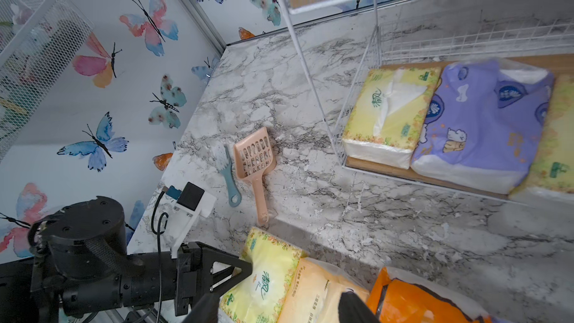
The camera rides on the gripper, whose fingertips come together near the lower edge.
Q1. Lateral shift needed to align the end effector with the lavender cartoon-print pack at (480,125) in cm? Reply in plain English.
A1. For the lavender cartoon-print pack at (480,125): 22.6 cm to the right.

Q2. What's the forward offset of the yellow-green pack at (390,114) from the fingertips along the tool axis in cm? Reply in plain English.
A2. It's 23.0 cm.

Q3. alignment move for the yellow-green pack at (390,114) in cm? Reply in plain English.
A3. Go 15.3 cm to the right and 4.4 cm up.

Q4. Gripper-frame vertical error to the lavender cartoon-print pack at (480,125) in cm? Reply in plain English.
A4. That's 4.2 cm up, gripper frame.

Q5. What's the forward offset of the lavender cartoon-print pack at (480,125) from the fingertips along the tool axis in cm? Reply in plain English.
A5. 17.6 cm more.

